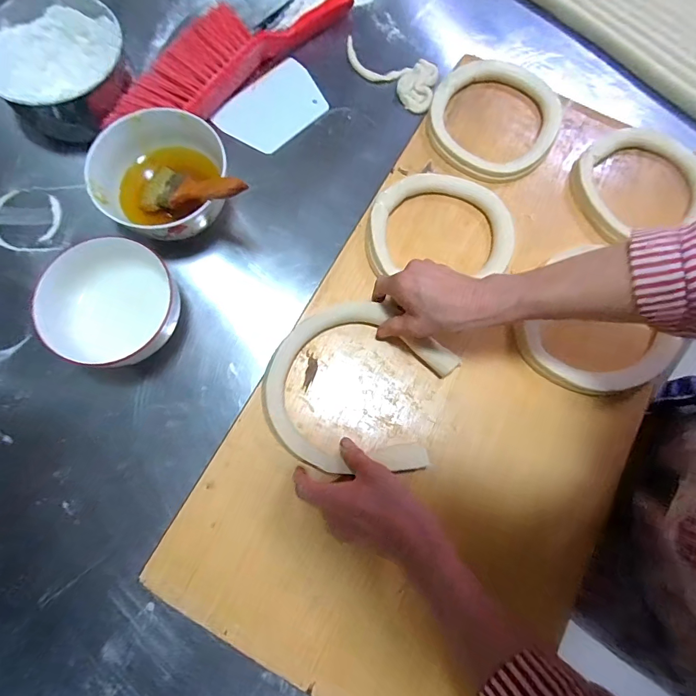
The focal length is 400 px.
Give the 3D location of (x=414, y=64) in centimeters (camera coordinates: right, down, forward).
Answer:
(9.5, -40.4, 57.1)

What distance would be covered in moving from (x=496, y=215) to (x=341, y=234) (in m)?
0.20

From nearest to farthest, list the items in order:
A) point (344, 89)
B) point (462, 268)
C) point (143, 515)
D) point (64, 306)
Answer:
point (64, 306), point (143, 515), point (462, 268), point (344, 89)

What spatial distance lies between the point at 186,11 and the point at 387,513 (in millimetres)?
736

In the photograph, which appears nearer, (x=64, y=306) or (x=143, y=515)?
(x=64, y=306)

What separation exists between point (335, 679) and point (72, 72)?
0.78 metres

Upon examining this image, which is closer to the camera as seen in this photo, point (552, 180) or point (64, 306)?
point (64, 306)

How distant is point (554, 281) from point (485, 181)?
24.5 cm

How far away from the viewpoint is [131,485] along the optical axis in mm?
445

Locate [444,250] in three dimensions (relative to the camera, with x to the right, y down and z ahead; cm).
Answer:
(12.2, -12.3, 50.7)

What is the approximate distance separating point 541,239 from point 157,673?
64.0 centimetres

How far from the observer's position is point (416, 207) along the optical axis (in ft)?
1.67

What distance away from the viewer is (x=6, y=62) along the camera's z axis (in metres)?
0.49

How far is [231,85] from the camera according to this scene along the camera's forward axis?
0.54 metres

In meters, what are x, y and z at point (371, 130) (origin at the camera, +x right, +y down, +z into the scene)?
(0.032, -0.301, 0.555)

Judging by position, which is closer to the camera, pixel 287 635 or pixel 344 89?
pixel 287 635

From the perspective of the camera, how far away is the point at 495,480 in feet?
1.47

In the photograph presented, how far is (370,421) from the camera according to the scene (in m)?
0.45

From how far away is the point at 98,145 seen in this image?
444 mm

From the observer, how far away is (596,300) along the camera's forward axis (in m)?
0.33

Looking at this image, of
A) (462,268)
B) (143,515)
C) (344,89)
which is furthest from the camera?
(344,89)

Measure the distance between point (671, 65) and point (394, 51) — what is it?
1.610 feet

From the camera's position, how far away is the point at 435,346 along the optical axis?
0.45 metres
